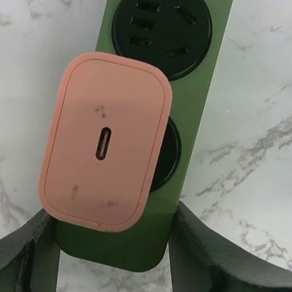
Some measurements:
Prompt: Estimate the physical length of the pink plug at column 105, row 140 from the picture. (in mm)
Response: 53 mm

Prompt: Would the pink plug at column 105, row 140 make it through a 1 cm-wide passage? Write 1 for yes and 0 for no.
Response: 0

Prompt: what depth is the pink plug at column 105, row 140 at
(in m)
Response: 0.100 m

